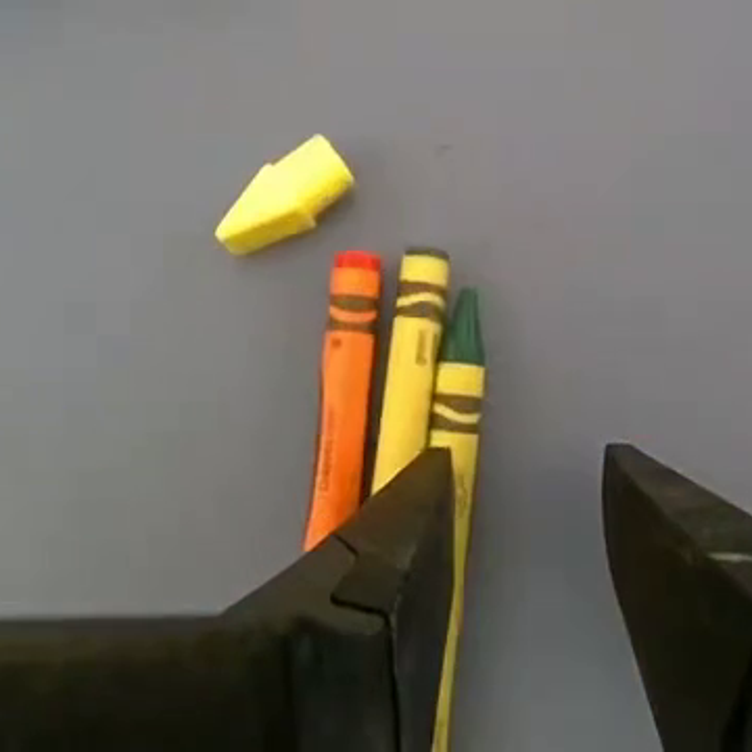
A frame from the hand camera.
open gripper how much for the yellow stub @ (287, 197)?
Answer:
1.4 cm.
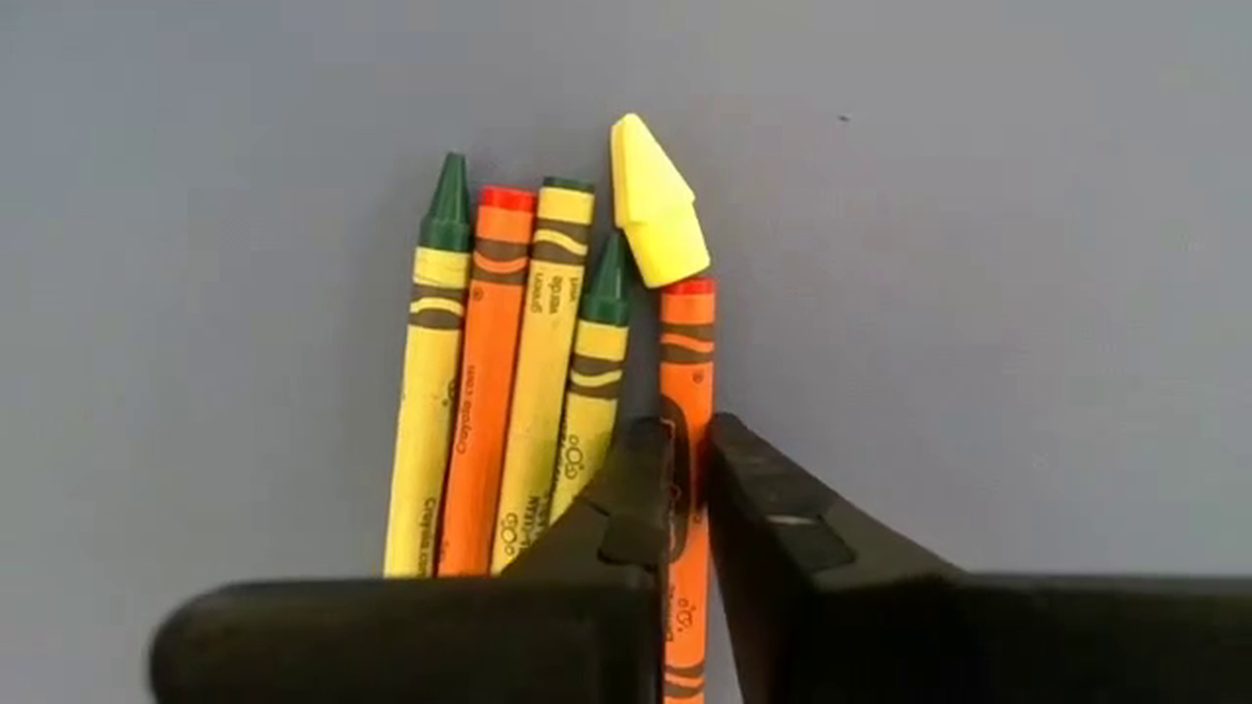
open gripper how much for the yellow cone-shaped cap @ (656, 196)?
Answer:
1.2 cm.
